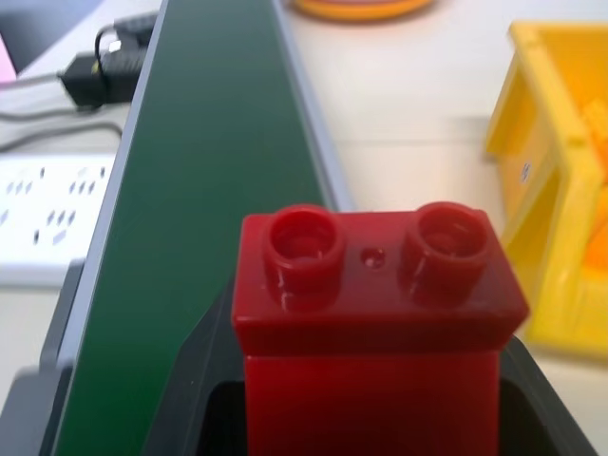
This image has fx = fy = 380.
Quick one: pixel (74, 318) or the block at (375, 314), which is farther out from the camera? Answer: pixel (74, 318)
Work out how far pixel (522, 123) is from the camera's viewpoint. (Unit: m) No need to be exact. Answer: 0.21m
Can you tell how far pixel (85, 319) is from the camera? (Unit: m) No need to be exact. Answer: 0.12m
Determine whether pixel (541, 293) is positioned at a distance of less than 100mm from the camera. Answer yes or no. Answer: no
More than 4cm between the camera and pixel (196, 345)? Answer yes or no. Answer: yes
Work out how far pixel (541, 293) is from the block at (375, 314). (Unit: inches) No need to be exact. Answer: 5in
